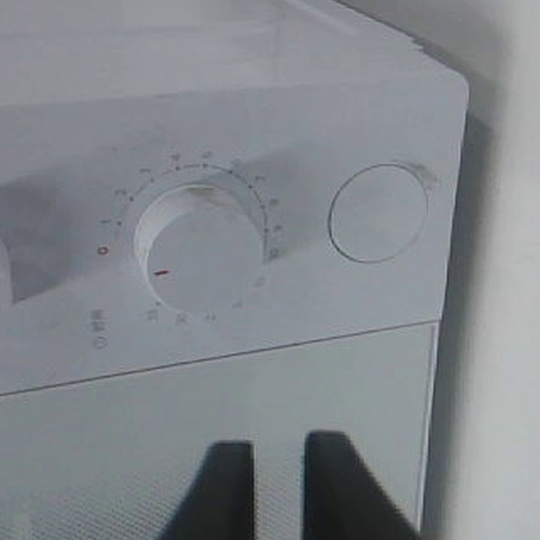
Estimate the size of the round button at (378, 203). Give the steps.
True span ≈ 3.4 cm
Endpoints: (378, 165), (378, 261)
Span in the image = 261 - 165 = 96 px
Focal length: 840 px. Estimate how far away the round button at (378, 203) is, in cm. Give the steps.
Depth = focal length · true span / span in the image = 840 · 3.4 / 96 = 29.8 cm
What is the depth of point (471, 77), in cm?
29.9
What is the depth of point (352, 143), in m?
0.268
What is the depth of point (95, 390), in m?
0.275
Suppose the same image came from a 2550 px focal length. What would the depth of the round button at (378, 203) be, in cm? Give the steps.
Depth = focal length · true span / span in the image = 2550 · 3.4 / 96 = 90.3 cm
